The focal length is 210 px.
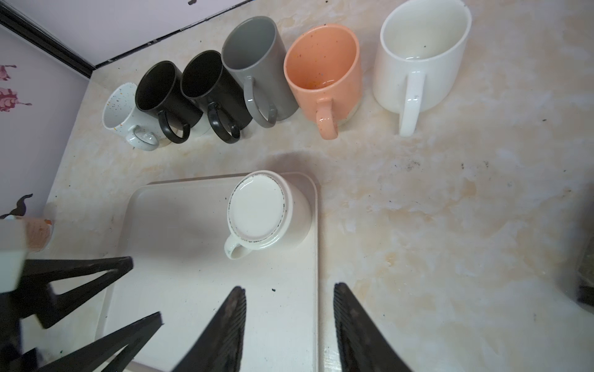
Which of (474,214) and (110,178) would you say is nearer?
(474,214)

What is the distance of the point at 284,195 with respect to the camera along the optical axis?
0.716 ft

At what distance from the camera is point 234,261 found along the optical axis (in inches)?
12.06

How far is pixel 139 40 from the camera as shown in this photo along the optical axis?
2.034ft

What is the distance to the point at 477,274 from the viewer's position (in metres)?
0.210

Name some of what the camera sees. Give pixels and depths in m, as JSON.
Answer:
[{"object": "white mug", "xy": [257, 212], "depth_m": 0.223}, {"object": "tray", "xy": [192, 257], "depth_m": 0.334}]

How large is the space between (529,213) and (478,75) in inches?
6.41

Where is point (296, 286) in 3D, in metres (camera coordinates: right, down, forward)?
(0.010, 0.131, 0.265)

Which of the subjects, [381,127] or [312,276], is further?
[381,127]

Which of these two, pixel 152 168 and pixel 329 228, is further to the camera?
pixel 152 168

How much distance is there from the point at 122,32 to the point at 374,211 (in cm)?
79.9

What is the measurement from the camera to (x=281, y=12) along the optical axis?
0.430 metres

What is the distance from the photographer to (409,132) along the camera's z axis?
24.5 cm

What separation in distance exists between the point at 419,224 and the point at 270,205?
0.173 metres

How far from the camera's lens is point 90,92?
0.639 m

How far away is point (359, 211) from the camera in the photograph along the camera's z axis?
0.875ft

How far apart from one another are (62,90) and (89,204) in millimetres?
428

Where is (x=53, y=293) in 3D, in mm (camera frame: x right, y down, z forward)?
(-216, 101, 192)
